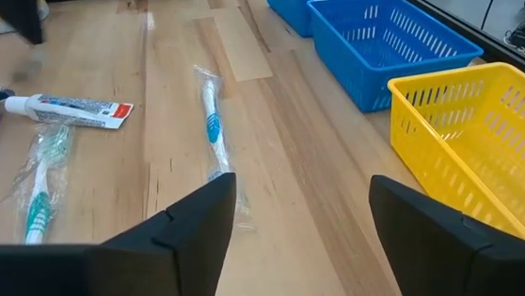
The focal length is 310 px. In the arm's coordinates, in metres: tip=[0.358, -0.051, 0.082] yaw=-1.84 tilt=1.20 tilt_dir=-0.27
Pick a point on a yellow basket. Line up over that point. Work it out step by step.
Yellow basket: pixel (486, 136)
Spot straight below the gripper: (299, 292)
Gap right in the image ≈ 0.165 m
Gap up in the image ≈ 0.121 m
Image right, in the arm's axes = (cos(yaw), sin(yaw)) = (cos(-1.84), sin(-1.84)) = (-0.266, -0.964)
Image up, in the arm's axes = (-sin(yaw), cos(yaw)) = (0.964, -0.266)
Move = gap right · image right + gap up · image up = 0.165 · (-0.266, -0.964) + 0.121 · (0.964, -0.266) = (0.073, -0.191) m
Target = tip + move = (0.358, -0.051) + (0.073, -0.191) = (0.431, -0.242) m
Length of the move = √(0.073² + (-0.191)²) = 0.204 m
Lined up to begin with (within 0.02 m)? 0.204 ≥ 0.02, so no
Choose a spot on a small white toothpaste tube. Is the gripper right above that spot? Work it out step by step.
Small white toothpaste tube: pixel (50, 108)
Spot straight below the gripper: (299, 292)
Gap right in the image ≈ -0.211 m
Gap up in the image ≈ 0.141 m
Image right, in the arm's axes = (cos(yaw), sin(yaw)) = (cos(-1.84), sin(-1.84)) = (-0.266, -0.964)
Image up, in the arm's axes = (-sin(yaw), cos(yaw)) = (0.964, -0.266)
Move = gap right · image right + gap up · image up = -0.211 · (-0.266, -0.964) + 0.141 · (0.964, -0.266) = (0.192, 0.166) m
Target = tip + move = (0.358, -0.051) + (0.192, 0.166) = (0.550, 0.115) m
Length of the move = √(0.192² + 0.166²) = 0.254 m
Lined up (within 0.02 m)? 0.254 ≥ 0.02, so no
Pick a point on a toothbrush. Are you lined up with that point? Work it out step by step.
Toothbrush: pixel (52, 150)
Spot straight below the gripper: (299, 292)
Gap right in the image ≈ -0.197 m
Gap up in the image ≈ 0.106 m
Image right, in the arm's axes = (cos(yaw), sin(yaw)) = (cos(-1.84), sin(-1.84)) = (-0.266, -0.964)
Image up, in the arm's axes = (-sin(yaw), cos(yaw)) = (0.964, -0.266)
Move = gap right · image right + gap up · image up = -0.197 · (-0.266, -0.964) + 0.106 · (0.964, -0.266) = (0.155, 0.162) m
Target = tip + move = (0.358, -0.051) + (0.155, 0.162) = (0.513, 0.111) m
Length of the move = √(0.155² + 0.162²) = 0.224 m
Lined up (within 0.02 m)? 0.224 ≥ 0.02, so no
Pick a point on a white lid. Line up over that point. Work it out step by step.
White lid: pixel (14, 102)
Spot straight below the gripper: (299, 292)
Gap right in the image ≈ -0.248 m
Gap up in the image ≈ 0.150 m
Image right, in the arm's axes = (cos(yaw), sin(yaw)) = (cos(-1.84), sin(-1.84)) = (-0.266, -0.964)
Image up, in the arm's axes = (-sin(yaw), cos(yaw)) = (0.964, -0.266)
Move = gap right · image right + gap up · image up = -0.248 · (-0.266, -0.964) + 0.150 · (0.964, -0.266) = (0.211, 0.199) m
Target = tip + move = (0.358, -0.051) + (0.211, 0.199) = (0.569, 0.148) m
Length of the move = √(0.211² + 0.199²) = 0.290 m
Lined up to begin with (within 0.02 m)? 0.290 ≥ 0.02, so no
